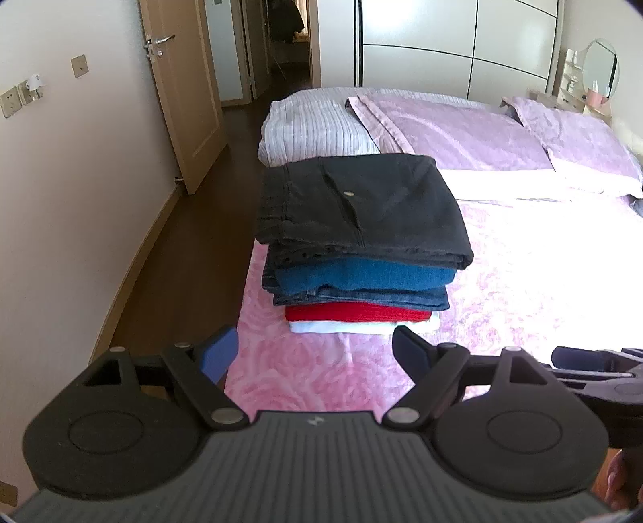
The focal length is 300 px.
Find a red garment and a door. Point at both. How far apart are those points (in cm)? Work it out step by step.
Red garment: at (354, 313), depth: about 45.8 cm
Door: at (181, 93), depth: about 141.7 cm
Gap in the image plane: about 133.3 cm
Depth gap = 141.7 - 45.8 = 95.9 cm
Straight-line distance = sqrt(gap in the image plane^2 + depth gap^2) = sqrt(133.3^2 + 95.9^2) = 164.2 cm
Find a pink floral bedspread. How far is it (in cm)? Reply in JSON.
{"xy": [305, 374], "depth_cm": 44.1}
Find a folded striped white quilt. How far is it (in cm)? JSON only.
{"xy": [314, 133], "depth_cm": 78.2}
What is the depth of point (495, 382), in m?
0.067
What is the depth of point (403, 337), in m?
0.123
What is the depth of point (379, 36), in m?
1.593
